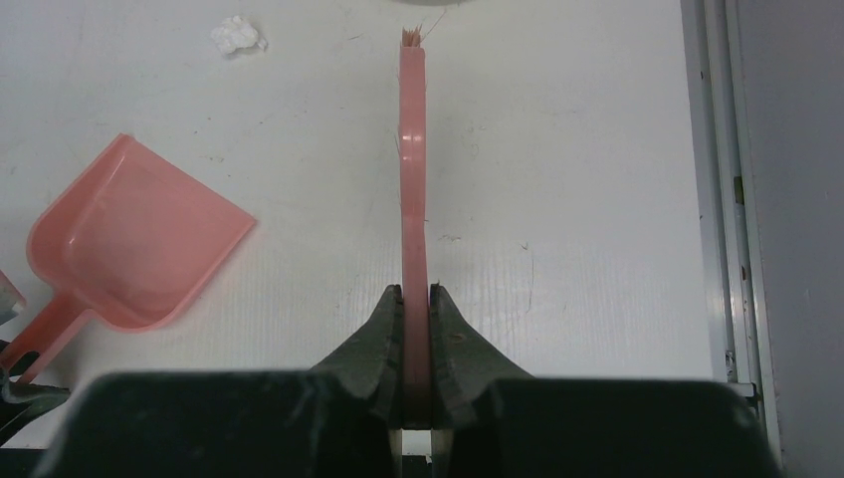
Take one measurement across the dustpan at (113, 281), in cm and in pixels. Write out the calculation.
Physical size: about 14.2 cm
Opposite edges: (37, 221), (165, 323)
Size in pixels = sqrt((165 - 37)^2 + (323 - 221)^2) = 164 px
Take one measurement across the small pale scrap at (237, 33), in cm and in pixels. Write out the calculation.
Physical size: about 4.0 cm
Opposite edges: (212, 37), (256, 31)
Size in pixels = sqrt((256 - 212)^2 + (37 - 31)^2) = 44 px
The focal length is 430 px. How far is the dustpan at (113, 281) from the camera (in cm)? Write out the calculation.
Distance from the camera = focal length * physical size / size in pixels = 430 * 14.2 / 164 = 37.2 cm
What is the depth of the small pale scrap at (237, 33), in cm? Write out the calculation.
Distance from the camera = focal length * physical size / size in pixels = 430 * 4.0 / 44 = 39.1 cm
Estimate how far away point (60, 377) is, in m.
0.347
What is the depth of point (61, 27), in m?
0.392
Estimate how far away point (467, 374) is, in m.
0.073
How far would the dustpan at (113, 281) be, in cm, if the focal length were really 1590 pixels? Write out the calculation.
Distance from the camera = focal length * physical size / size in pixels = 1590 * 14.2 / 164 = 137.7 cm
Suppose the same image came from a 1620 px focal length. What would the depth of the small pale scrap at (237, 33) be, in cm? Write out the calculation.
Distance from the camera = focal length * physical size / size in pixels = 1620 * 4.0 / 44 = 147.3 cm
